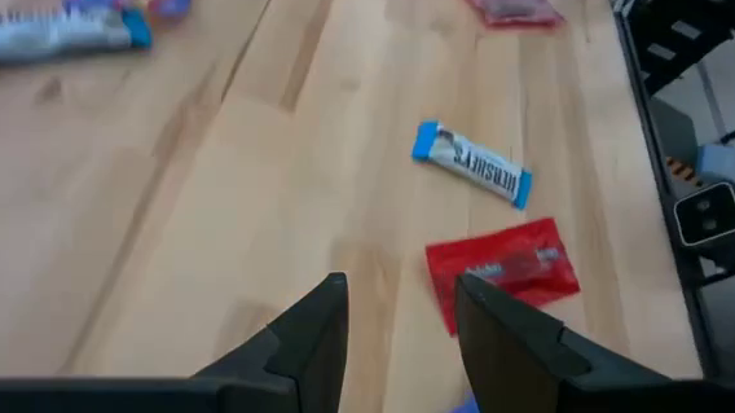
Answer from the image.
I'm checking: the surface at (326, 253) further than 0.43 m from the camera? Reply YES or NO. NO
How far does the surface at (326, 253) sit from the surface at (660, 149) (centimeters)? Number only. 35.5
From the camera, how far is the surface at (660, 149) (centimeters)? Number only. 40.1
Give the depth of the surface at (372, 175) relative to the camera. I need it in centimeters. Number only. 27.4
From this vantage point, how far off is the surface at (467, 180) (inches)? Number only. 11.8
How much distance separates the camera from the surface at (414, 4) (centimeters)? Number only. 38.2
